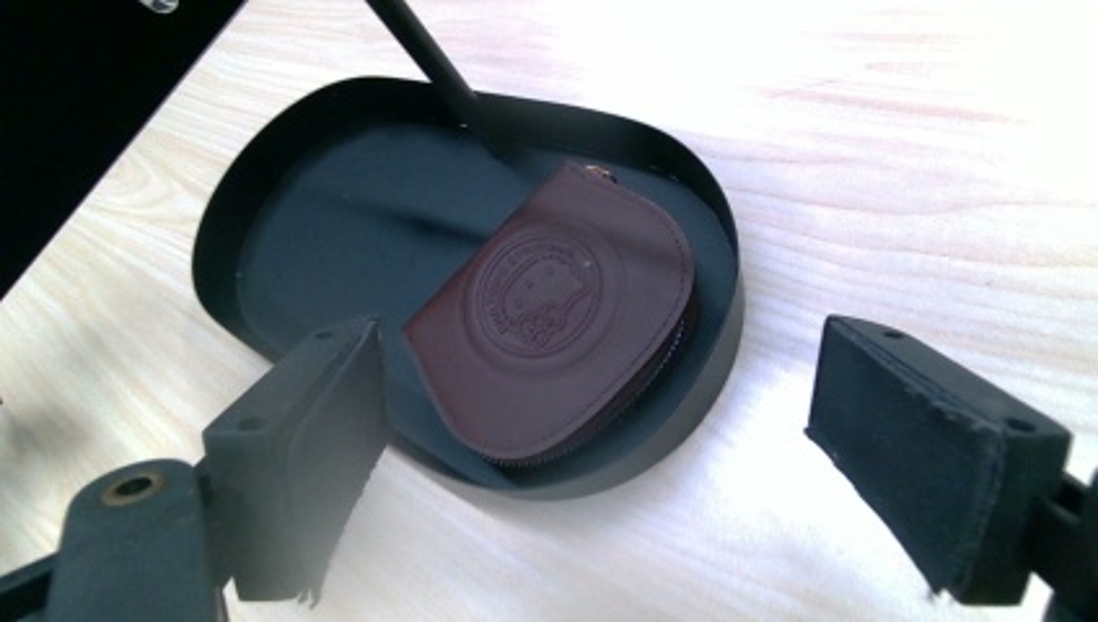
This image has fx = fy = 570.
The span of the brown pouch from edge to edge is 10.7cm.
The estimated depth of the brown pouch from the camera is 19.6cm.
